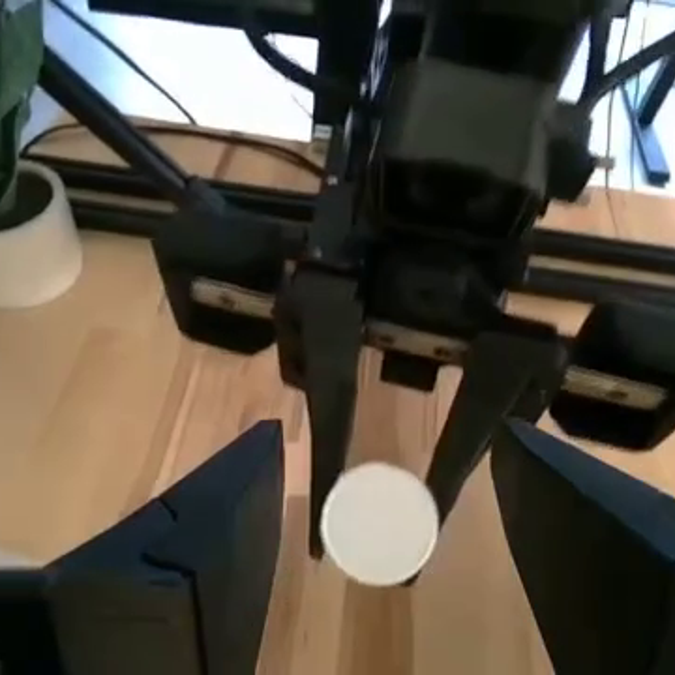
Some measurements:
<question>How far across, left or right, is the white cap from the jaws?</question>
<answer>Left: 0.2 cm</answer>
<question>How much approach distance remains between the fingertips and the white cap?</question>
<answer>1.4 cm</answer>
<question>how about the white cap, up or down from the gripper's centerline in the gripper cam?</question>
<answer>Down</answer>
